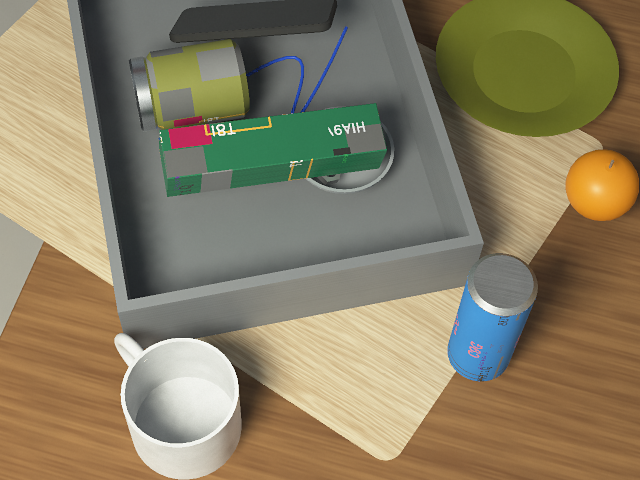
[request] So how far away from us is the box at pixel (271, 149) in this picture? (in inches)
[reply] 40.3 inches
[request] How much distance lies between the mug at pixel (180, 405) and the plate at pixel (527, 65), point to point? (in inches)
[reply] 18.6 inches
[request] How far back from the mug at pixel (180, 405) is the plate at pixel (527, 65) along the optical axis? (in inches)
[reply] 7.1 inches
